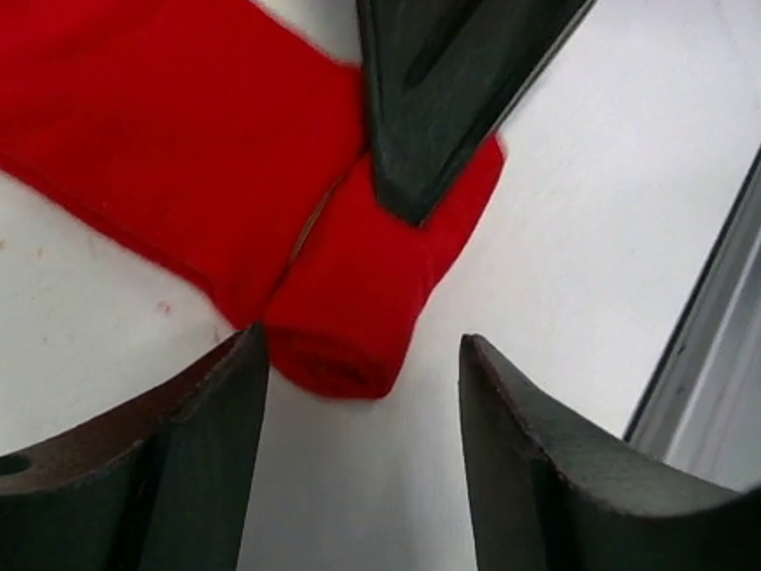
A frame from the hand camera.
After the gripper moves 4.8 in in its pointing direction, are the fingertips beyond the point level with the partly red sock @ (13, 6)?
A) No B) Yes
B

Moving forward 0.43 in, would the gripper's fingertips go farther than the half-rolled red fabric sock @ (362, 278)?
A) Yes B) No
B

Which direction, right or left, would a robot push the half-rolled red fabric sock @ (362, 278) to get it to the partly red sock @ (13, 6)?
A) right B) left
B

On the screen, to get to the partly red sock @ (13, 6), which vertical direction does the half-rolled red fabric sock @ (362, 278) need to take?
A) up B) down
A

